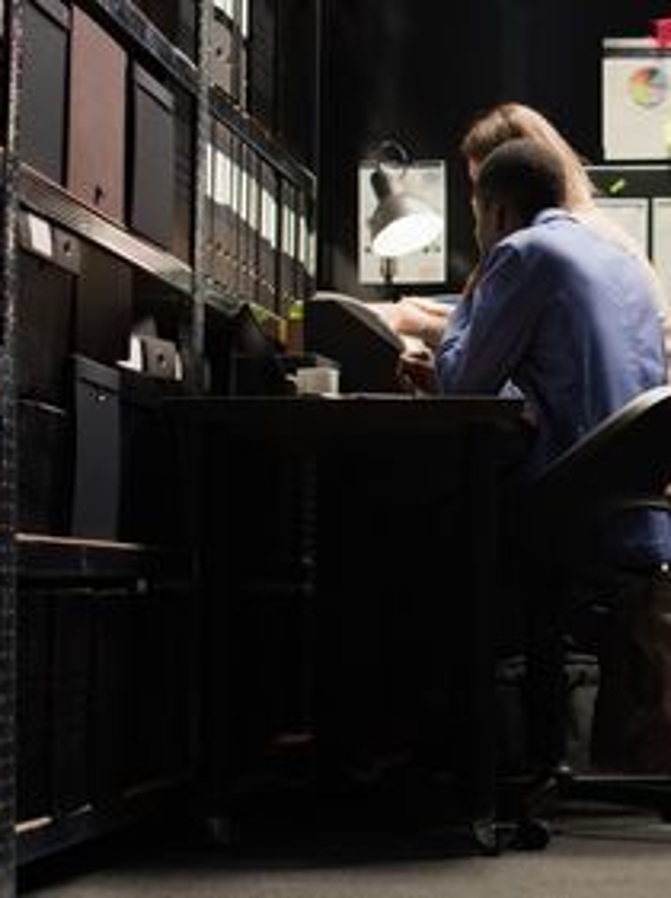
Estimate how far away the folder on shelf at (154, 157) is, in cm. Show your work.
Endpoints: (157, 81), (153, 242)
Physical size ~ 26.5 cm
Apparent size = sqrt((157 - 153)**2 + (242 - 81)**2) = 161 px
Focal length ~ 1920 px
Distance from the camera = focal length * physical size / apparent size = 1920 * 26.5 / 161 = 316.0 cm
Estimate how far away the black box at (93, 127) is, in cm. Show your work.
Endpoints: (100, 25), (95, 209)
Physical size ~ 27.9 cm
Apparent size = sqrt((100 - 95)**2 + (209 - 25)**2) = 184 px
Distance from the camera = focal length * physical size / apparent size = 1920 * 27.9 / 184 = 291.1 cm
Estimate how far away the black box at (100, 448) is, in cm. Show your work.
Endpoints: (99, 362), (95, 538)
Physical size ~ 26.3 cm
Apparent size = sqrt((99 - 95)**2 + (538 - 362)**2) = 176 px
Distance from the camera = focal length * physical size / apparent size = 1920 * 26.3 / 176 = 286.9 cm
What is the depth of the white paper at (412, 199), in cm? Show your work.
Endpoints: (402, 165), (402, 285)
Physical size ~ 29.1 cm
Apparent size = 285 - 165 = 120 px
Distance from the camera = focal length * physical size / apparent size = 1920 * 29.1 / 120 = 465.6 cm
